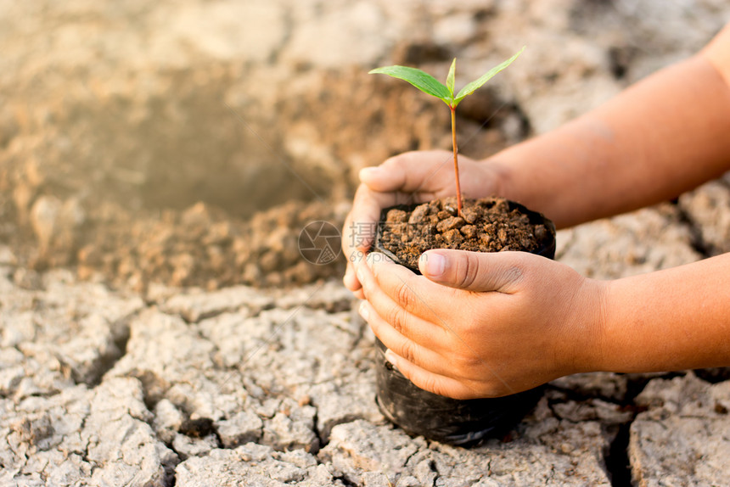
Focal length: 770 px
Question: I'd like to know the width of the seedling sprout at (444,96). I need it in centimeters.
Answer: 7.7

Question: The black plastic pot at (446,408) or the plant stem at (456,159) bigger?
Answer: black plastic pot

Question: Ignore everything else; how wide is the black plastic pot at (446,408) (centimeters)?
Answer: 9.4

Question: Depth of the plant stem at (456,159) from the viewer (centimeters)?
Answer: 40.3

